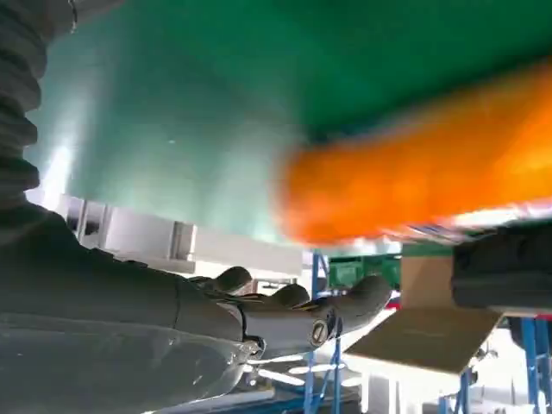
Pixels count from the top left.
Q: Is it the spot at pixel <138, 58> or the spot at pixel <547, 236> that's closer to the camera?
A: The spot at pixel <138, 58> is in front.
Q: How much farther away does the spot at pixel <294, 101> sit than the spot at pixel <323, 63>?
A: Around 34mm, I think.
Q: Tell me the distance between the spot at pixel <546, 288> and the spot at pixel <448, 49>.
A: They're about 407mm apart.
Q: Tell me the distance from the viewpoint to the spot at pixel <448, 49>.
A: It's 168mm away.
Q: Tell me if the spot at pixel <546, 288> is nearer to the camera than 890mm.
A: Yes
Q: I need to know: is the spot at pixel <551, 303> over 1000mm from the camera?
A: No
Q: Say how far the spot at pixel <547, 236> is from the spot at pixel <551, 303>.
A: Somewhere around 89mm.
